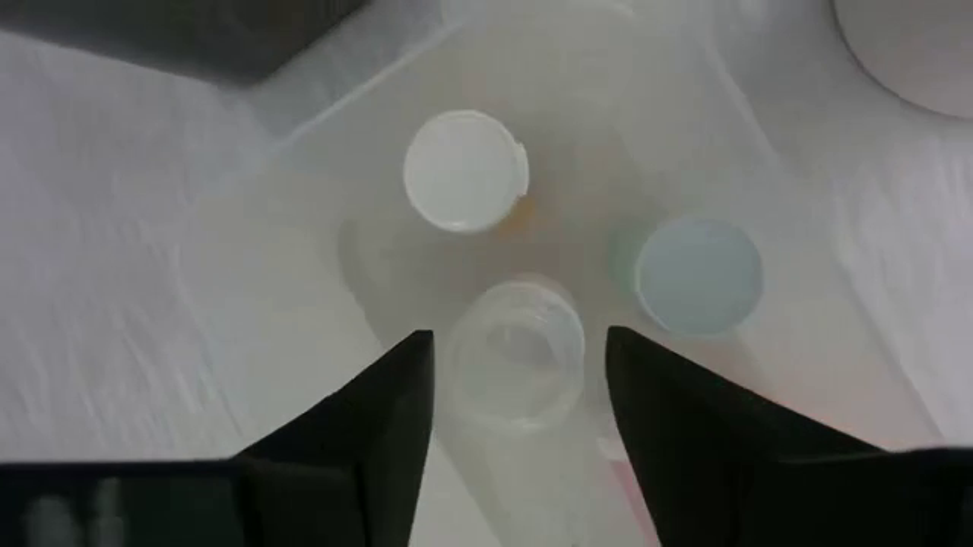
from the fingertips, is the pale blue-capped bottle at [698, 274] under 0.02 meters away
no

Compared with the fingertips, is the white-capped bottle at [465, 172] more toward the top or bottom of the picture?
top

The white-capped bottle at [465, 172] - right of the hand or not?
no

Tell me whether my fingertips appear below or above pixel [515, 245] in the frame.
below

